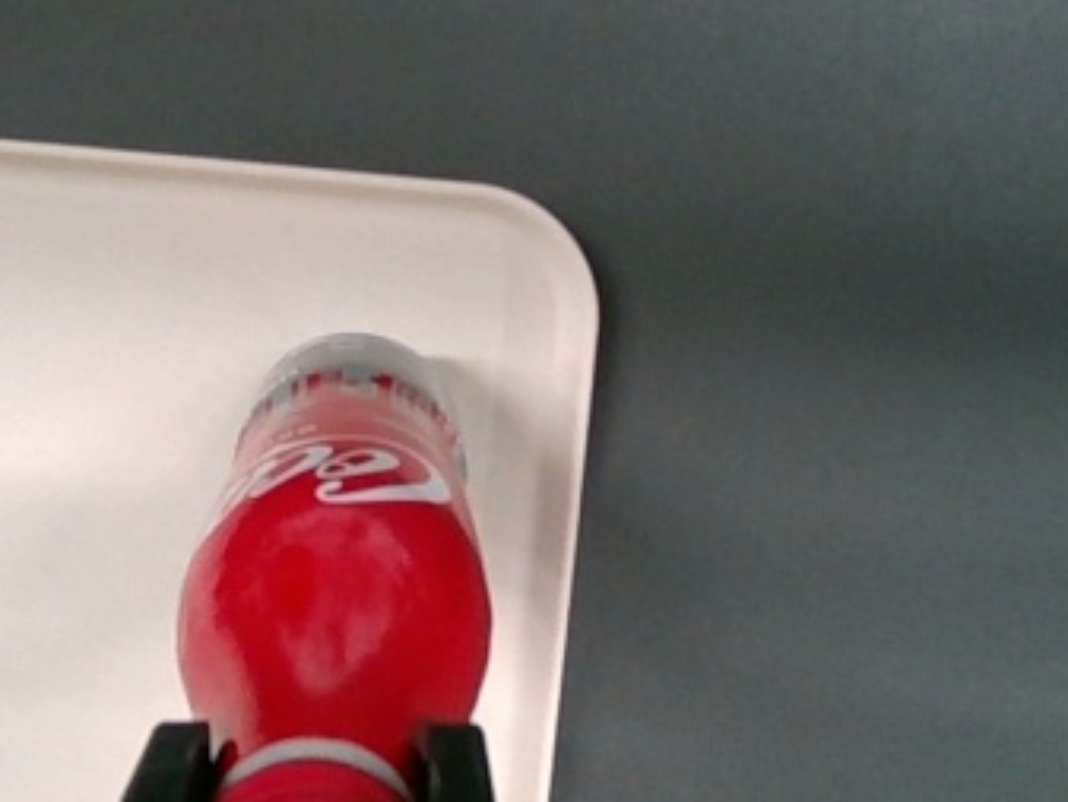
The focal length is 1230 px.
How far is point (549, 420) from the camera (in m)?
0.328
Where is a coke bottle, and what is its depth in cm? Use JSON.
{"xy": [328, 603], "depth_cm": 16.5}
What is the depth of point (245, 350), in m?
0.332
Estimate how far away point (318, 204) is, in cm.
33.0
